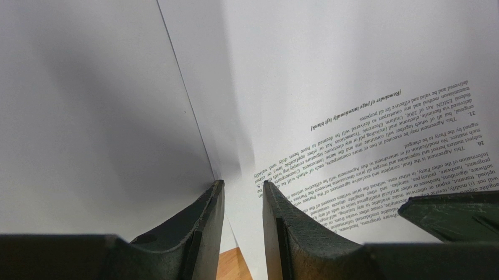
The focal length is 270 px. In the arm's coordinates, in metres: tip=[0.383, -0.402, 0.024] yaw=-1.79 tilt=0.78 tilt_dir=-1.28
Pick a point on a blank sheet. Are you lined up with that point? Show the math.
Blank sheet: pixel (84, 113)
Going straight down, the gripper lands at: (234, 182)
Gap right in the picture ~ -0.062 m
Gap up in the picture ~ 0.058 m
Picture right, in the arm's axes = (cos(yaw), sin(yaw)) = (cos(-1.79), sin(-1.79)) = (-0.217, -0.976)
Picture up, in the arm's axes = (-sin(yaw), cos(yaw)) = (0.976, -0.217)
Move = gap right * picture right + gap up * picture up = -0.062 * (-0.217, -0.976) + 0.058 * (0.976, -0.217) = (0.070, 0.048) m
Target = tip + move = (0.383, -0.402) + (0.070, 0.048) = (0.453, -0.354) m
Length of the move = sqrt(0.070**2 + 0.048**2) = 0.085 m
Lined up (within 0.02 m)? 0.085 >= 0.02, so no
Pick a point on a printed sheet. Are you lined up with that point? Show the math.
Printed sheet: pixel (374, 120)
Going straight down, the gripper lands at: (234, 182)
Gap right in the picture ~ 0.090 m
Gap up in the picture ~ 0.024 m
Picture right, in the arm's axes = (cos(yaw), sin(yaw)) = (cos(-1.79), sin(-1.79)) = (-0.217, -0.976)
Picture up, in the arm's axes = (-sin(yaw), cos(yaw)) = (0.976, -0.217)
Move = gap right * picture right + gap up * picture up = 0.090 * (-0.217, -0.976) + 0.024 * (0.976, -0.217) = (0.004, -0.093) m
Target = tip + move = (0.383, -0.402) + (0.004, -0.093) = (0.387, -0.495) m
Length of the move = sqrt(0.004**2 + (-0.093)**2) = 0.093 m
Lined up (within 0.02 m)? 0.093 >= 0.02, so no
